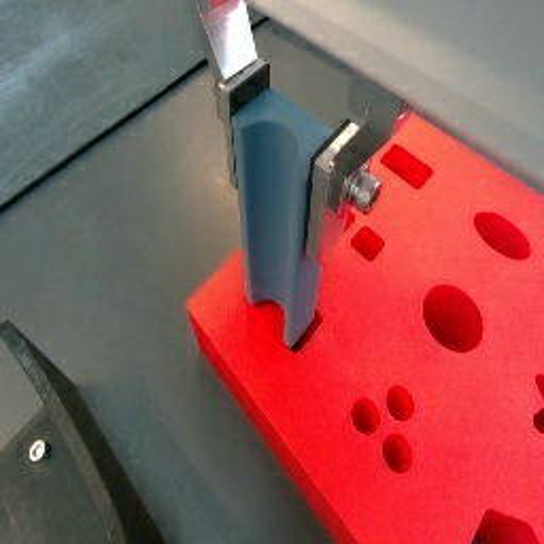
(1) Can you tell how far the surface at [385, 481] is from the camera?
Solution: Approximately 16.0 cm
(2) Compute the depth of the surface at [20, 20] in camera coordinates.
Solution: Approximately 31.7 cm
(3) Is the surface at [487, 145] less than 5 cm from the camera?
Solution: No
